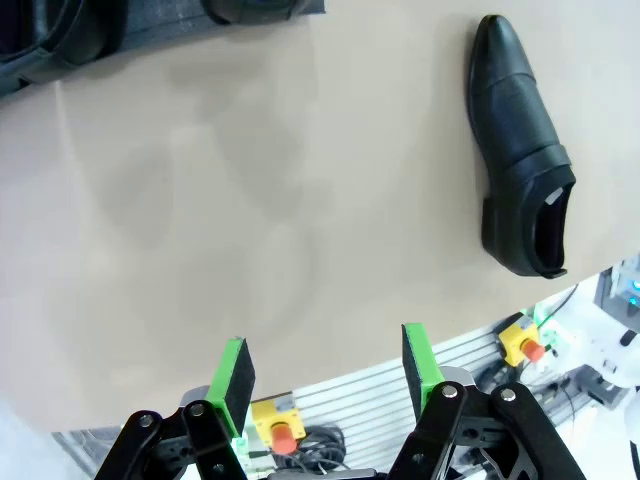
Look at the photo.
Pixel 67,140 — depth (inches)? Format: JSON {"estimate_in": 9.8}
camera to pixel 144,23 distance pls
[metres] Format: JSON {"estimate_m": 0.187}
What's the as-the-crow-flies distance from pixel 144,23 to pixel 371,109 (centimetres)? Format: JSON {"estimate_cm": 20.6}
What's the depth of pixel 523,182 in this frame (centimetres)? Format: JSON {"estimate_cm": 29.9}
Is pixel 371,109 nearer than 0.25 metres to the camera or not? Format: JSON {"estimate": false}
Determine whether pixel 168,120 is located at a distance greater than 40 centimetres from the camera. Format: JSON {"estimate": false}
